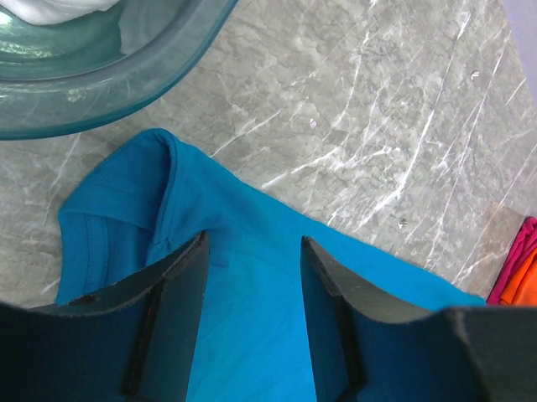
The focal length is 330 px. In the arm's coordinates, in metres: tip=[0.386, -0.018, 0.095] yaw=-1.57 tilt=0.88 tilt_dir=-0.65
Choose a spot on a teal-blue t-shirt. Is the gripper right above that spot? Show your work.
Teal-blue t-shirt: pixel (159, 192)
Where the gripper would land: (191, 210)
Gap right in the picture ≈ -0.018 m
Gap up in the picture ≈ 0.013 m
Picture right, in the arm's axes = (cos(yaw), sin(yaw)) = (cos(-1.57), sin(-1.57)) = (0.001, -1.000)
Picture up, in the arm's axes = (-sin(yaw), cos(yaw)) = (1.000, 0.001)
Move = gap right * picture right + gap up * picture up = -0.018 * (0.001, -1.000) + 0.013 * (1.000, 0.001) = (0.013, 0.018) m
Target = tip + move = (0.386, -0.018) + (0.013, 0.018) = (0.399, 0.000) m
Distance to move = sqrt(0.013^2 + 0.018^2) = 0.022 m
Lined up (within 0.02 m)? 0.022 >= 0.02, so no
